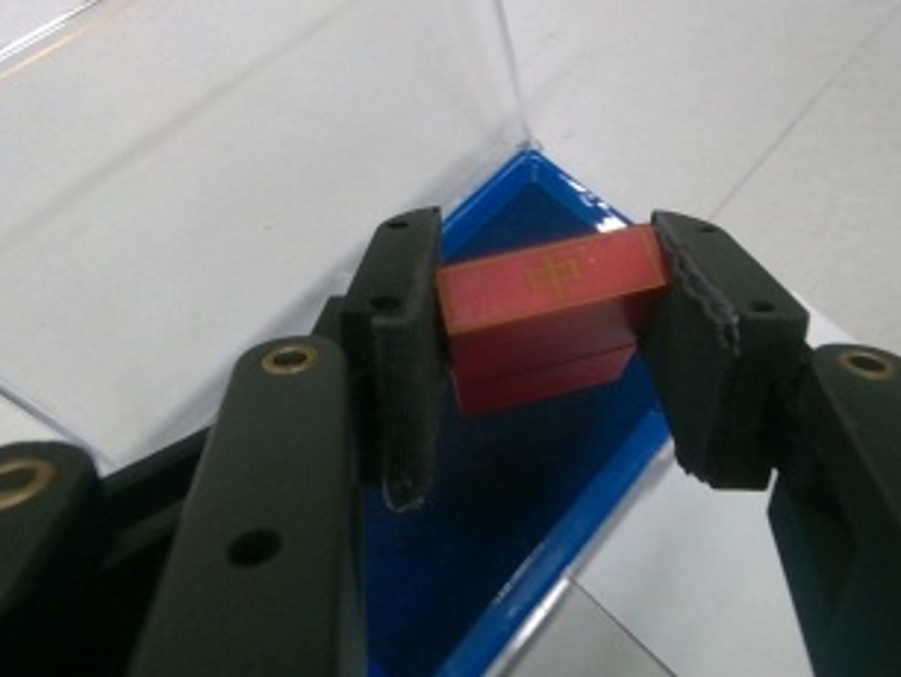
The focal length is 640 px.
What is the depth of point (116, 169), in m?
0.195
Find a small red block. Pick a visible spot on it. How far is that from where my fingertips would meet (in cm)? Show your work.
Where the fingertips would meet: pixel (529, 296), depth ≈ 10.8 cm
Small red block: pixel (555, 316), depth ≈ 8.3 cm
Ahead = object depth − fingertip depth = 8.3 − 10.8 = -2.5 cm
Right of the fingertips ≈ 0.2 cm
Down from the fingertips ≈ 0.4 cm
Total distance = √(ahead² + right² + down²) = √((-2.5)² + 0.2² + 0.4²) = 2.5 cm
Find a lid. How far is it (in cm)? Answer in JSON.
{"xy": [172, 178], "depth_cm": 19.5}
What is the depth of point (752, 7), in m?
0.244
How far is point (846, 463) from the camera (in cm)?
6.1
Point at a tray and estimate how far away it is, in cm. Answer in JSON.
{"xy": [525, 513], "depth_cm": 14.6}
